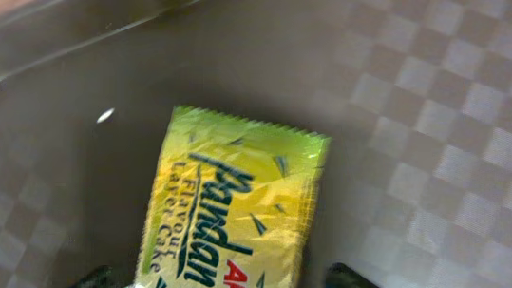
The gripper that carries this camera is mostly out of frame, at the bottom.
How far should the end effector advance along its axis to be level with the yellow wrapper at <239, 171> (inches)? It's 0.7 inches.
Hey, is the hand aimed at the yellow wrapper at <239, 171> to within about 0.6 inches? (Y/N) N
